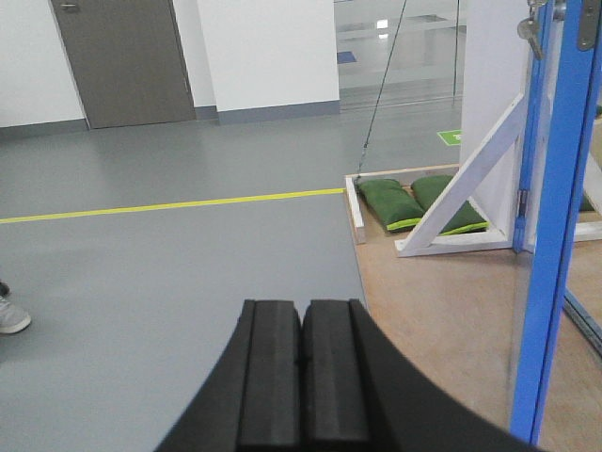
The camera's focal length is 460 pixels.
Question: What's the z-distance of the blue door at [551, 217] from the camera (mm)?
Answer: 653

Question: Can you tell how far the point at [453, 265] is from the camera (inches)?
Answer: 65.5

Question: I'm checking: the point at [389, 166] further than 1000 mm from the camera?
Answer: yes

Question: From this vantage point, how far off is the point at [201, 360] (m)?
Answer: 1.395

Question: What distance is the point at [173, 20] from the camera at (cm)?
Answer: 359.5

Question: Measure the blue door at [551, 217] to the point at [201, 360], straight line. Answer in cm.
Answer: 107.7

